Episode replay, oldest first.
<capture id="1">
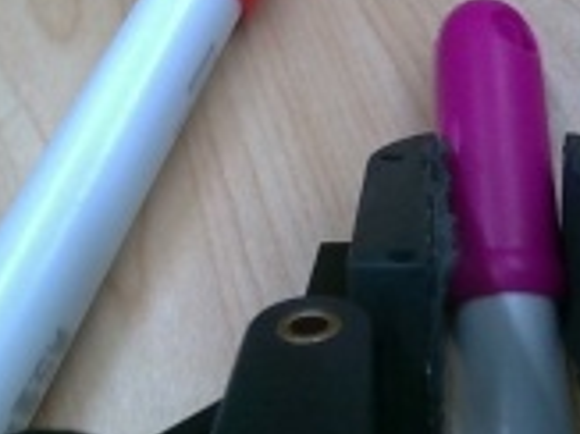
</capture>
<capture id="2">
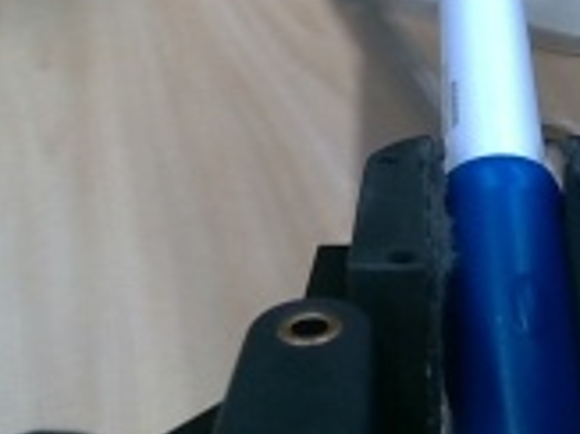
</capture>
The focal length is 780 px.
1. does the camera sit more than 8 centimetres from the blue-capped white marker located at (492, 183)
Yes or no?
yes
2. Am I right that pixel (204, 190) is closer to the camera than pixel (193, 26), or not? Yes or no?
yes
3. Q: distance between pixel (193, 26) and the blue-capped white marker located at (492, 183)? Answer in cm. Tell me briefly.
About 30.8 centimetres, straight-line.
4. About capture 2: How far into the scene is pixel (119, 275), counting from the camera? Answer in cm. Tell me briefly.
Approximately 31.1 centimetres.
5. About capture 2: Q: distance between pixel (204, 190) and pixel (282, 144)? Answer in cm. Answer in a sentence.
That's roughly 4.0 centimetres.
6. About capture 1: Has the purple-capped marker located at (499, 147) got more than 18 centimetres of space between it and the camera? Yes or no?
no
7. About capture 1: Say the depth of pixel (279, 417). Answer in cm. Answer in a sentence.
I'd estimate 5.8 centimetres.
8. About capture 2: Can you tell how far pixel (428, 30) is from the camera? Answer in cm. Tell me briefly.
About 27.3 centimetres.
